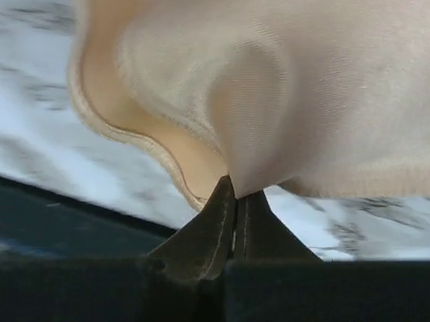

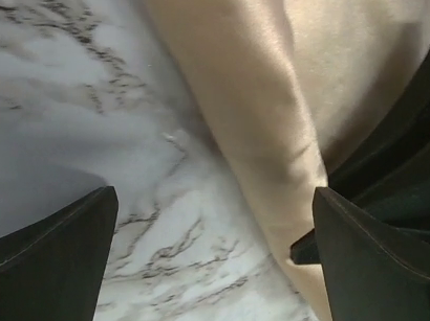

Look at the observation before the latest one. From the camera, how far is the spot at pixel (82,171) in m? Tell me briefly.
Estimated at 0.226 m.
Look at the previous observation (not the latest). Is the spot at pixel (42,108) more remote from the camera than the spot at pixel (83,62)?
yep
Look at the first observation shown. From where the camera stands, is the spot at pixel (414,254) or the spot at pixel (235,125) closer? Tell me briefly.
Closer: the spot at pixel (235,125)
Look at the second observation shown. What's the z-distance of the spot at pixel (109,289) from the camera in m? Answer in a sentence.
The depth is 0.174 m.
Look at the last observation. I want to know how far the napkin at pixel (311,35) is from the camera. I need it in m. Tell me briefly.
Maybe 0.179 m.
